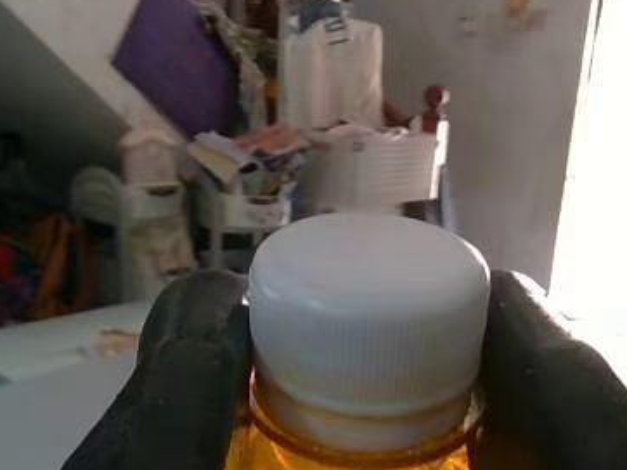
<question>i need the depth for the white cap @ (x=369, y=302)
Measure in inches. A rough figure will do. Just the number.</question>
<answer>3</answer>
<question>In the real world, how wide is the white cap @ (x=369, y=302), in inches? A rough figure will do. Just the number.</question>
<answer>1</answer>
